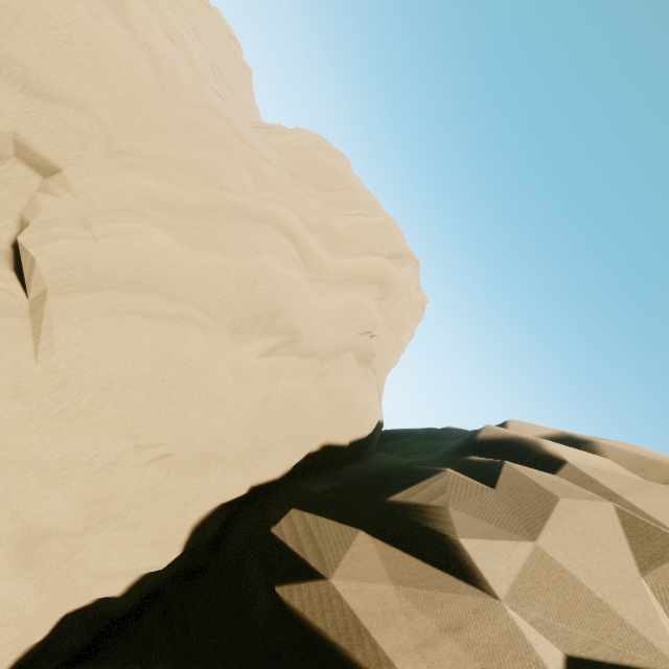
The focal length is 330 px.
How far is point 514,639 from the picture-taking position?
3.12 m

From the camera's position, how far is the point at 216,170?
684cm

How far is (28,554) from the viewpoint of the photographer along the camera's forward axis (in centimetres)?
429

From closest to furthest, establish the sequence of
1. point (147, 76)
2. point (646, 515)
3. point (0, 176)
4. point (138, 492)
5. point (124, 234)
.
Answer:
point (646, 515) < point (138, 492) < point (124, 234) < point (0, 176) < point (147, 76)

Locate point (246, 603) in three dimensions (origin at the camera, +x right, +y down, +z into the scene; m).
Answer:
(-1.30, 3.98, 4.94)

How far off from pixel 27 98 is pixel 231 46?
18.4 m

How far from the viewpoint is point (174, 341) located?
5.11 meters

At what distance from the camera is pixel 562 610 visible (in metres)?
3.19

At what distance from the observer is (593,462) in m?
5.36

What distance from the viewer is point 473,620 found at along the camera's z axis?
330cm

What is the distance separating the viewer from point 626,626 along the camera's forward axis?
9.86 ft

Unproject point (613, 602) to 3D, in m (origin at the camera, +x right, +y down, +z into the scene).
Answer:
(2.63, 2.53, 3.16)

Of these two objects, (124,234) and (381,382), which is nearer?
(124,234)

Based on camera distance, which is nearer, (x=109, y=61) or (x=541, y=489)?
(x=541, y=489)

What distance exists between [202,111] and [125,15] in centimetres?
187

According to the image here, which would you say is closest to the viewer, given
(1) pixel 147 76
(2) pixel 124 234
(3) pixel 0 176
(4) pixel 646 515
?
(4) pixel 646 515

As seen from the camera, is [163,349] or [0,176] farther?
[0,176]

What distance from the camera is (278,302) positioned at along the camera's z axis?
20.3 ft

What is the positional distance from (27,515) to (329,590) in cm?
388

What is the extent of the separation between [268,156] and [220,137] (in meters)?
1.29

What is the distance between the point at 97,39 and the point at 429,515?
9.13 m

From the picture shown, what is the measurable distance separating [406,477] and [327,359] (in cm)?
287

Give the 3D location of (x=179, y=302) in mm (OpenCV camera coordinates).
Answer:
(-2500, -513, 5387)
